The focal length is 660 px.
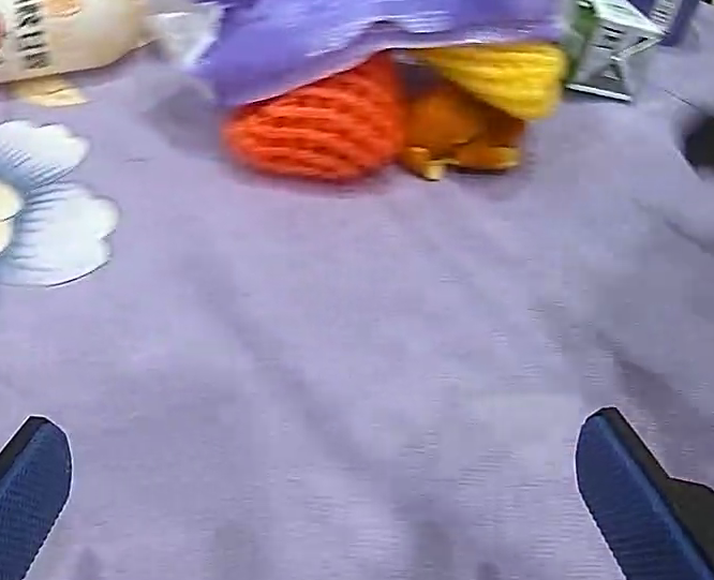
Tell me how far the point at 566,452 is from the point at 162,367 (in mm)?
124

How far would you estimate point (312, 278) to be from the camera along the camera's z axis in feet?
0.732

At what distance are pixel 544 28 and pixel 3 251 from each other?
220 mm

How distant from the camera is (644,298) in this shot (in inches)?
9.11

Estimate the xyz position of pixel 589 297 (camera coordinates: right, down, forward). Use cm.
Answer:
(8.4, 0.4, 22.9)

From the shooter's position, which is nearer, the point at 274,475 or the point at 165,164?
the point at 274,475

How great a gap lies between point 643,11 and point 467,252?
0.858 feet

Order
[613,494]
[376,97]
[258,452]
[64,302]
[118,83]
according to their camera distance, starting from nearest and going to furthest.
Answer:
[613,494]
[258,452]
[64,302]
[376,97]
[118,83]

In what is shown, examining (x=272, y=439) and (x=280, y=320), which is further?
(x=280, y=320)

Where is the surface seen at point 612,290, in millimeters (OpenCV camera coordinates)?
(96, 1, 233)

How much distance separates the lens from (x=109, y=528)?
158 millimetres

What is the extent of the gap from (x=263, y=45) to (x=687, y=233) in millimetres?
192

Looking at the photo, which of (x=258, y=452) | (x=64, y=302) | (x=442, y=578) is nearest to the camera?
(x=442, y=578)

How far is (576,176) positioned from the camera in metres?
0.278

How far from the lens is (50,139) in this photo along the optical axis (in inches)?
10.32

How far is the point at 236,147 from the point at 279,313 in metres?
0.075

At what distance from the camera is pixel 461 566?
0.527ft

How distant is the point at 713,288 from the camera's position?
23.9 centimetres

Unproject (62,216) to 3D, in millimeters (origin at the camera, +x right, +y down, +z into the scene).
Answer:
(-112, -27, 232)

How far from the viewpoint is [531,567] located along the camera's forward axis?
0.161 meters

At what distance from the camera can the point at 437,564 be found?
161mm

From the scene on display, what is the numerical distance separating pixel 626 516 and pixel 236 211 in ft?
0.600

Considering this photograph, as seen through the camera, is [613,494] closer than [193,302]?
Yes
